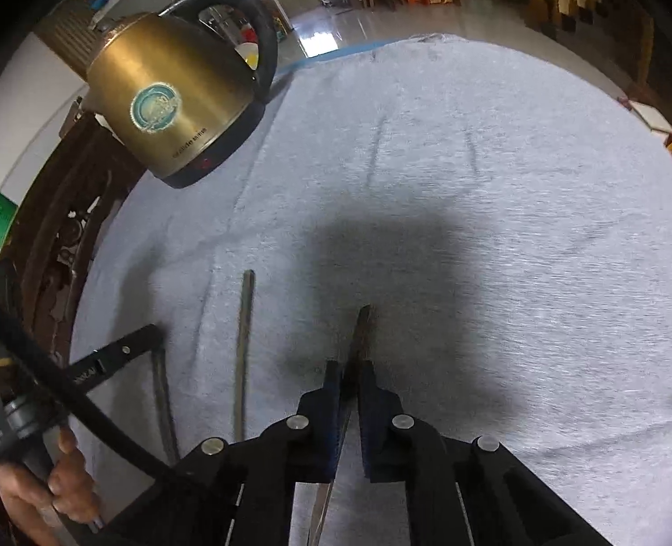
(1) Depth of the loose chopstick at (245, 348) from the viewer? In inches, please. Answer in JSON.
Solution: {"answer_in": 6.1}
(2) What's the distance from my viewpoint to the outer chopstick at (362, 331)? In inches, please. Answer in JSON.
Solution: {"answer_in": 5.2}
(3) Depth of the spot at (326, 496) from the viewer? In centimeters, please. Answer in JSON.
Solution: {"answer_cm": 10.4}
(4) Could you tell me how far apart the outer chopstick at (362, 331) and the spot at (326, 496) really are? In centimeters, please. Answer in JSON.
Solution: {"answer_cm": 8.9}
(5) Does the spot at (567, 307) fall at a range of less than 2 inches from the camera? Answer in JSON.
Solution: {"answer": false}
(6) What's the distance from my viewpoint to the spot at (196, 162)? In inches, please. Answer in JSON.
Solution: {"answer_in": 9.4}
